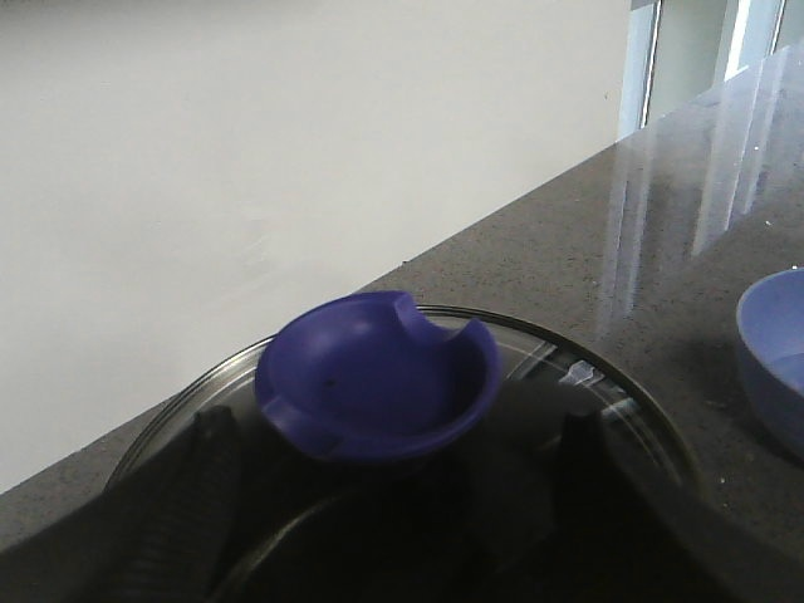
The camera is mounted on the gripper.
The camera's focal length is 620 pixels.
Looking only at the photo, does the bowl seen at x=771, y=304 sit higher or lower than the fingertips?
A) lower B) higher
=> B
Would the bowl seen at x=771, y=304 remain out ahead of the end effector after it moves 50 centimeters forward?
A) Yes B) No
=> B
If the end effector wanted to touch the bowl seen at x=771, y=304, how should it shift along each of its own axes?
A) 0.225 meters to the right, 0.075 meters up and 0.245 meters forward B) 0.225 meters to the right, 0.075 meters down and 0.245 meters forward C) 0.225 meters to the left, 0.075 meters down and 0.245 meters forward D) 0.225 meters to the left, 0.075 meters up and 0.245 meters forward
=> B
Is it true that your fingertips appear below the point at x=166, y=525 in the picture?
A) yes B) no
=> B
